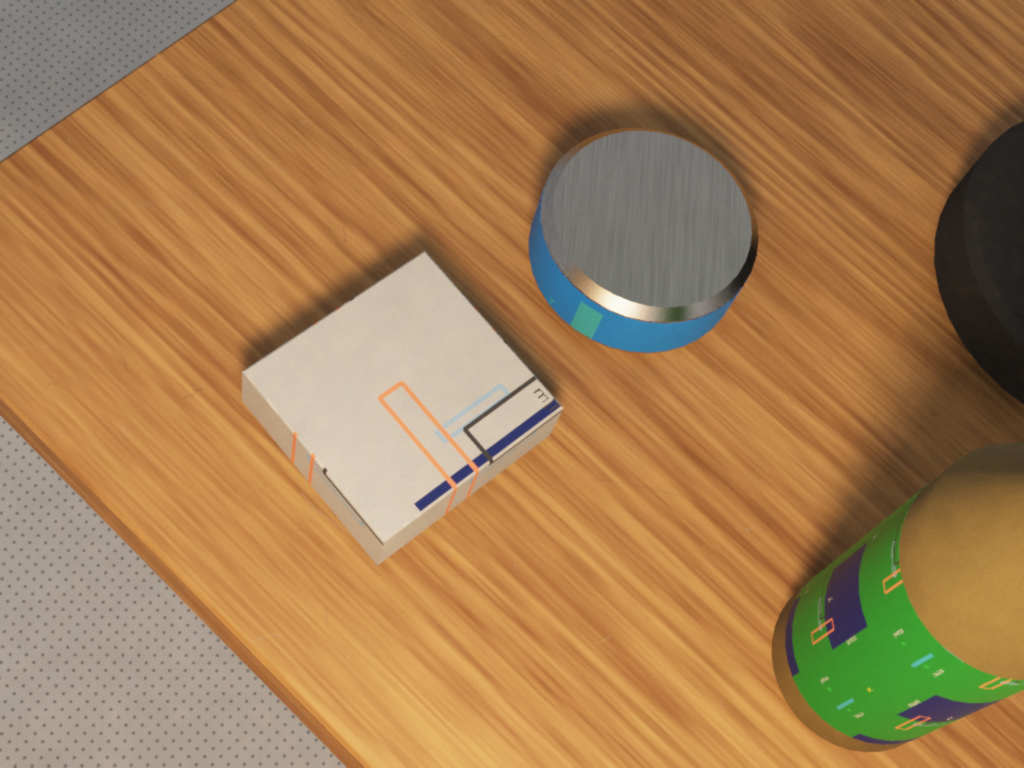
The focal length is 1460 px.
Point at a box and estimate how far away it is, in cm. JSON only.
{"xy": [399, 405], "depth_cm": 50.9}
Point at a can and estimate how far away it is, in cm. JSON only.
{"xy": [642, 240], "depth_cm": 54.5}
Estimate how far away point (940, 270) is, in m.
0.595
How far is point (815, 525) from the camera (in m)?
0.548
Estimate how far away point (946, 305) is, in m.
0.591
